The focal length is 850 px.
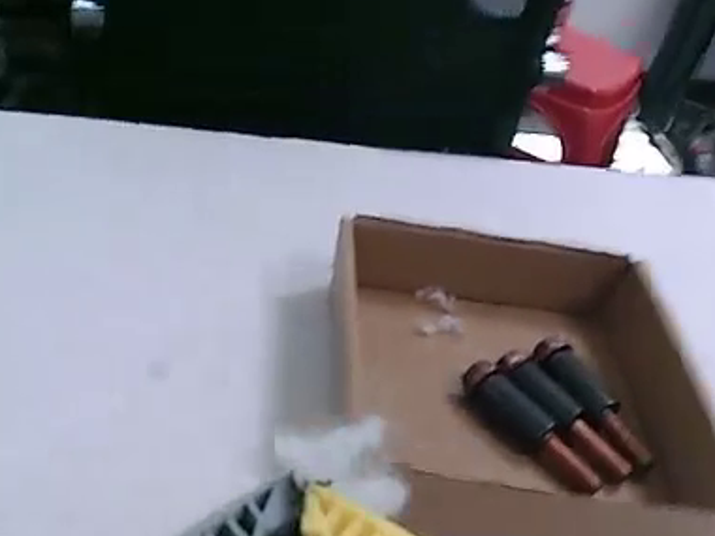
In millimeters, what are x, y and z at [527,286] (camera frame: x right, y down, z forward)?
(86, 10, 432)

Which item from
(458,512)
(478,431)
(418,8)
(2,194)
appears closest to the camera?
(458,512)

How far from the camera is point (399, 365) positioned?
38.8 cm

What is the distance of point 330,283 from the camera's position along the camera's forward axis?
43.5cm

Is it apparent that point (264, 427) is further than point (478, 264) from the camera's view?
No

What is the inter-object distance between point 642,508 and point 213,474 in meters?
0.162

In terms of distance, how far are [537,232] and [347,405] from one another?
22.3cm

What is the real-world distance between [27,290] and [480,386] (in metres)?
0.212

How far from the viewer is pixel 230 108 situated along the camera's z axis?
854 mm

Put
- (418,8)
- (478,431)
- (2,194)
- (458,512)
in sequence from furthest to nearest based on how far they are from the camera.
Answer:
(418,8)
(2,194)
(478,431)
(458,512)

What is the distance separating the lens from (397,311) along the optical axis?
418mm

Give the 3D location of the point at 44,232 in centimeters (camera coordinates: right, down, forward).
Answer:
(-15.7, -1.8, 42.8)

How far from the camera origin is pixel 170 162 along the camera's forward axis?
0.494m

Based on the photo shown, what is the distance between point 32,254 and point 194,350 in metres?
0.100

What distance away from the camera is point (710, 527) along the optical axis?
12.28 inches

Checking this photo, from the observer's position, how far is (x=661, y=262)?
1.649 ft

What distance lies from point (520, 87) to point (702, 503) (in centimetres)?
64.4

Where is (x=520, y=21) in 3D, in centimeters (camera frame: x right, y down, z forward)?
(16.1, -24.4, 86.6)

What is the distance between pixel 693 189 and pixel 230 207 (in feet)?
1.034

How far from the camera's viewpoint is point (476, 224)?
49.8 cm

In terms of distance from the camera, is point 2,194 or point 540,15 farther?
point 540,15

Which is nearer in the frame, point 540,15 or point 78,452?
point 78,452

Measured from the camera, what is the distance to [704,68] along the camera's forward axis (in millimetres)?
2200
